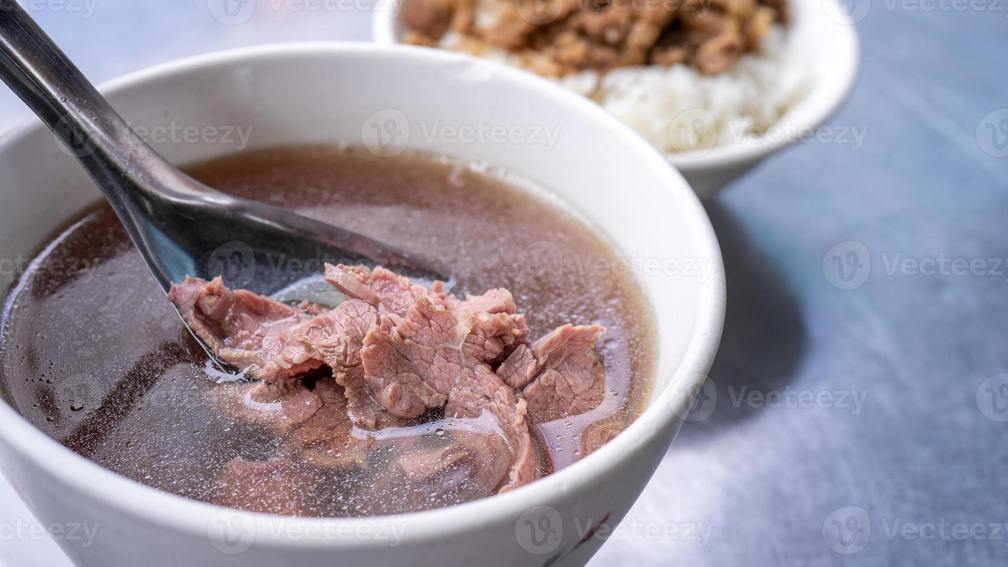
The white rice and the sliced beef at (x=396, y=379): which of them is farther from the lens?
the white rice
